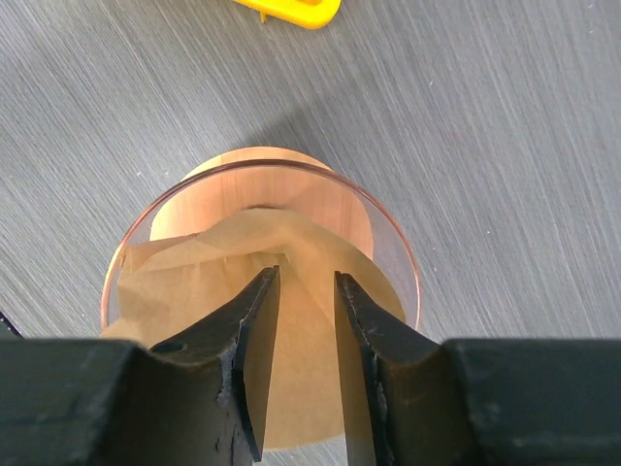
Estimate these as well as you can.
(1) How far is the point at (191, 108) from me, looking through this camera? Roughly is fine. Say it as you would aloud.
Solution: Twelve inches
(2) quick q: the point at (31, 231) under 32 inches from the cam?
Solution: Yep
(3) What distance is the point at (562, 136) from the camera at? Roughly is fine. Say it as you would aloud.
Solution: Fourteen inches
